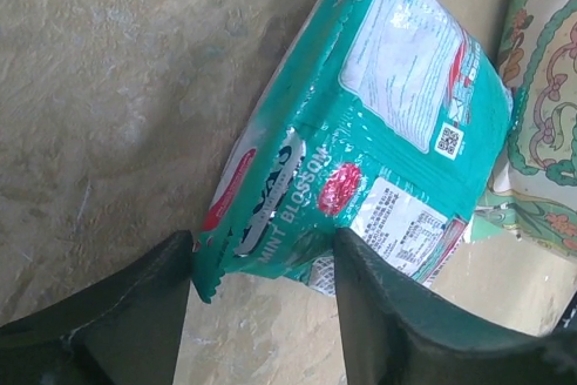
<question>How much approach distance remains between the fingertips and the bag near <373, 135>, in centimeters?</question>
<answer>1.9 cm.</answer>
<question>Which way is the bag near <373, 135> from the fingertips, left or right, and how far?
1) 3.5 cm to the left 2) 3.5 cm to the right</question>
<answer>2</answer>
